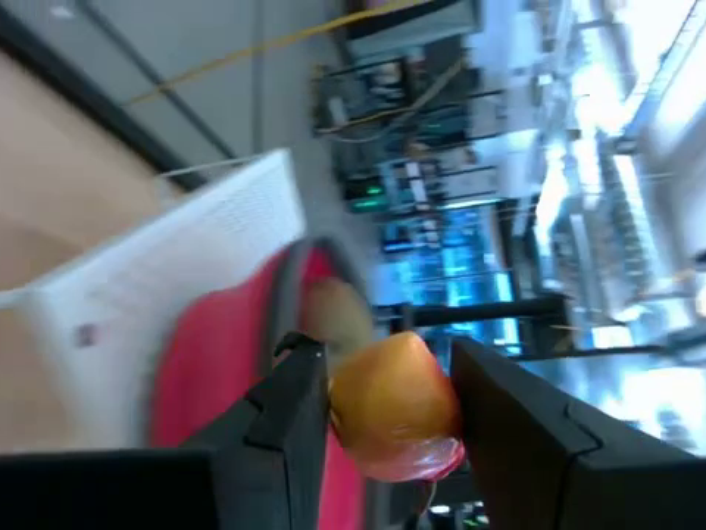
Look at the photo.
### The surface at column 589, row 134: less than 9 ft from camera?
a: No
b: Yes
a: No

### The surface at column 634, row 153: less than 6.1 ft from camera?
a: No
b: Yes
a: No

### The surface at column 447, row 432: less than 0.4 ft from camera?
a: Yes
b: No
a: Yes

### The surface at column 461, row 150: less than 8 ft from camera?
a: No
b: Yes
a: No

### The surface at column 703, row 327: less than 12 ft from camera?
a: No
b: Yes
b: Yes

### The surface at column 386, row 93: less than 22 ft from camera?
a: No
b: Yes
b: Yes

